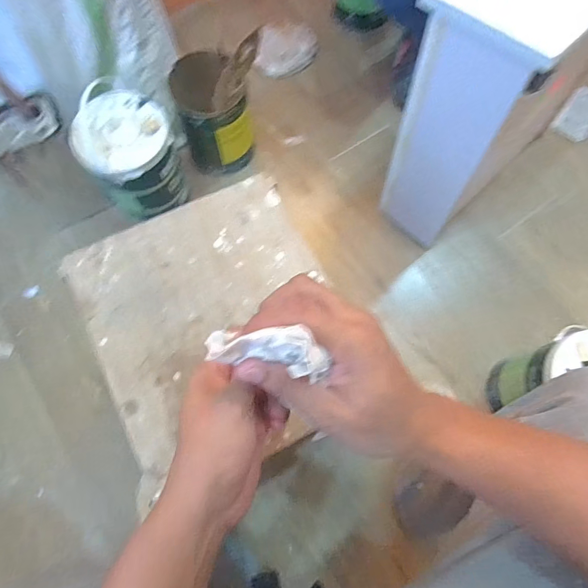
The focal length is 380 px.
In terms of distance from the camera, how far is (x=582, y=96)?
38.72 inches

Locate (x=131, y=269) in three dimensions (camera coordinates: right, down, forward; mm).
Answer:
(-219, -33, 517)

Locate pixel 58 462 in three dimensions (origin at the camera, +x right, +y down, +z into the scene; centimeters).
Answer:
(-45.6, 32.6, 74.3)

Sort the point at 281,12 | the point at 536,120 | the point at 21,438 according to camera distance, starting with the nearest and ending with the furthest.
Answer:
the point at 21,438, the point at 536,120, the point at 281,12

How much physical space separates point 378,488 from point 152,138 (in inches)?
30.54

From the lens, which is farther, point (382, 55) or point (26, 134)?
point (382, 55)

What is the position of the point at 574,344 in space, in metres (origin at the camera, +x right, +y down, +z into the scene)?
(0.437, 0.079, 0.598)

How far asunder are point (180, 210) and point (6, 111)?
0.46 metres

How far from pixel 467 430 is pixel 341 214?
0.71m

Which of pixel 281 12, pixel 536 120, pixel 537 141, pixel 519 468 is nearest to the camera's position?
pixel 519 468

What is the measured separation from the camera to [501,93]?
50.7 centimetres

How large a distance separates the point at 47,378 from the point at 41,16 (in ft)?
2.18

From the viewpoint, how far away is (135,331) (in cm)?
49.1

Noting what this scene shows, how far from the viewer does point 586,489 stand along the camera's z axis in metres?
0.25

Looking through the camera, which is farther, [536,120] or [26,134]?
[536,120]

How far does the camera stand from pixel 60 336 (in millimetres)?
812

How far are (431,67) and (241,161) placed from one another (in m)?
0.51

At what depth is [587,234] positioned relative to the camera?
0.90 m

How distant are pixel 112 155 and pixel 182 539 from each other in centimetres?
66.5

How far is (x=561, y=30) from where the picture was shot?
760 mm

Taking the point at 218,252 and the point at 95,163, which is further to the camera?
the point at 95,163

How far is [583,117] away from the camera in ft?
3.20

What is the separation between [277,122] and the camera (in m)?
0.99
